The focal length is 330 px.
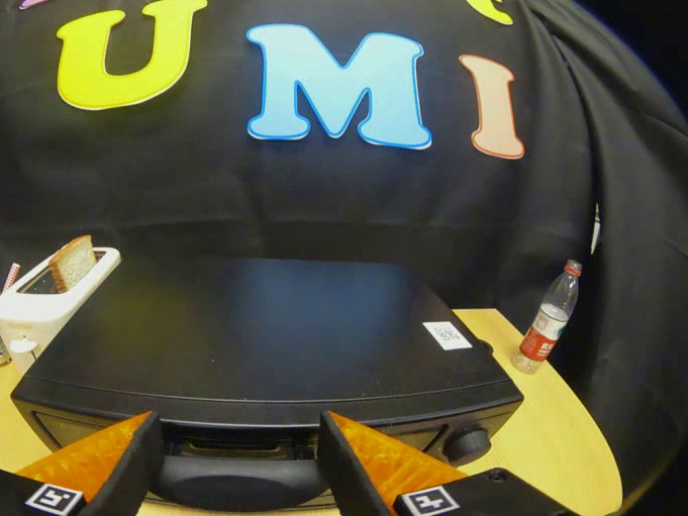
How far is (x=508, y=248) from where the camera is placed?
2.482ft

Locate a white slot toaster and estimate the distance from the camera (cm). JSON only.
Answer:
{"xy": [55, 304], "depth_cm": 21.1}

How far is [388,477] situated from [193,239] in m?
0.557

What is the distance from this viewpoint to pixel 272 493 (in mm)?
100

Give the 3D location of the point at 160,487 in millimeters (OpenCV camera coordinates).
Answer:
(-69, 113, 87)

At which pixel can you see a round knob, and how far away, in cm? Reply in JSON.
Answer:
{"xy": [466, 442], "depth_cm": 16.6}

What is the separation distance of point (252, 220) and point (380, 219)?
0.806 ft

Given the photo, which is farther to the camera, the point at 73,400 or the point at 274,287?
the point at 274,287

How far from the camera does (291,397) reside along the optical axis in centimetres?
14.8

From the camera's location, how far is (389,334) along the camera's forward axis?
0.724 ft

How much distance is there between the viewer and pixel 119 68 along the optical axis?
390mm

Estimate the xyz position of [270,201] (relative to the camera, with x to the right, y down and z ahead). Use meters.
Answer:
(-0.127, -0.117, 0.563)

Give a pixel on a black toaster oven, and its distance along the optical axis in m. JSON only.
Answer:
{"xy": [261, 339], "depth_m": 0.192}

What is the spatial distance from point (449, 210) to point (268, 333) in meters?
0.575

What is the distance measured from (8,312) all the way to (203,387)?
0.813 ft

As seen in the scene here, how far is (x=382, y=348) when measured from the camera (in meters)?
0.203

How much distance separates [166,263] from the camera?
0.928ft

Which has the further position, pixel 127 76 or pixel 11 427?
pixel 127 76

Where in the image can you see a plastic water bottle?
(546, 318)

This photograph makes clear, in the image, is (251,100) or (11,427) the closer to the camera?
(11,427)

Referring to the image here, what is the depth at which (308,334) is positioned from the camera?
0.206m
